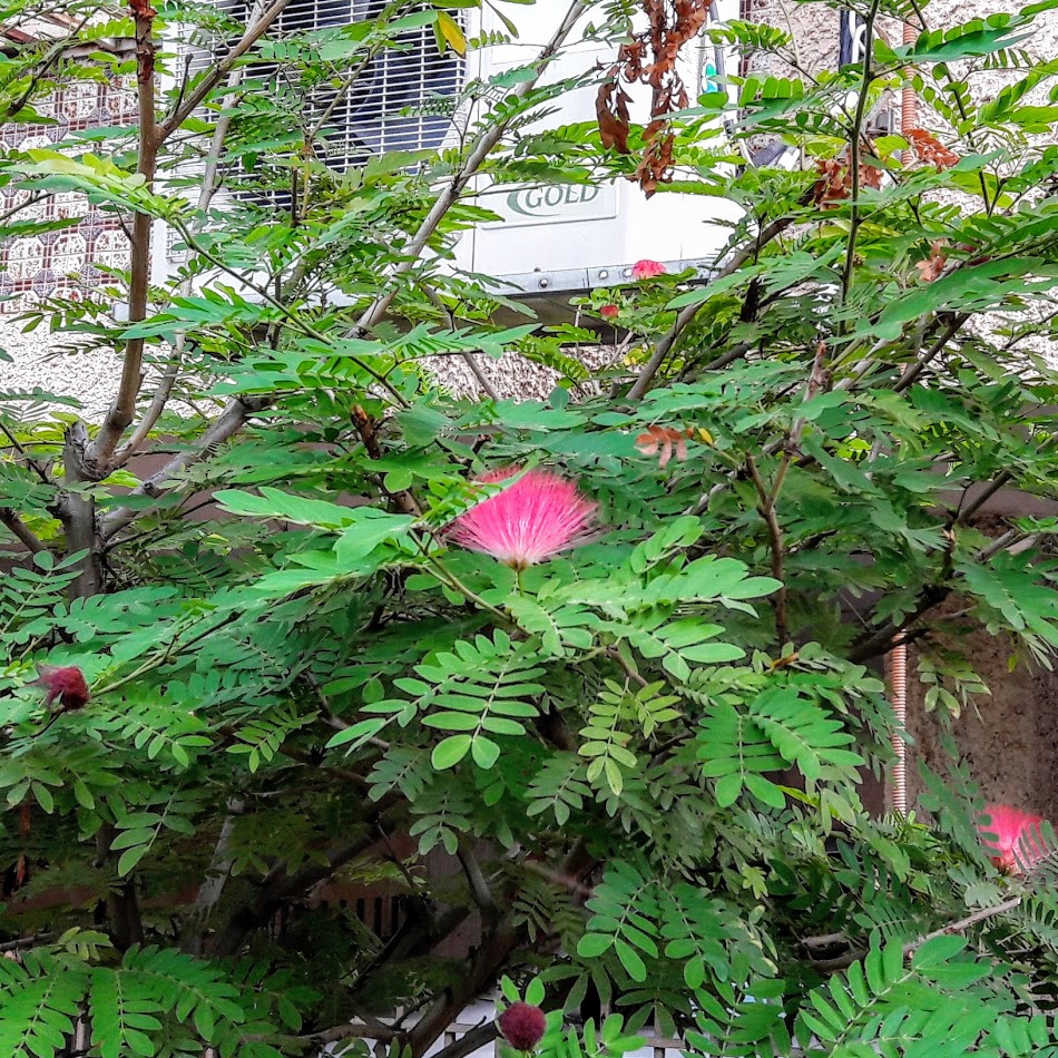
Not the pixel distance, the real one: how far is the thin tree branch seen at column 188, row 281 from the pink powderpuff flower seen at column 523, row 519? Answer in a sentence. My estimate is 45.7 centimeters.
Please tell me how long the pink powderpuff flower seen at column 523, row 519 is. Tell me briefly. About 7.6 centimeters, I think.
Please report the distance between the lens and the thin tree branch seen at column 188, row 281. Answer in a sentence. That's 132.6 centimeters.
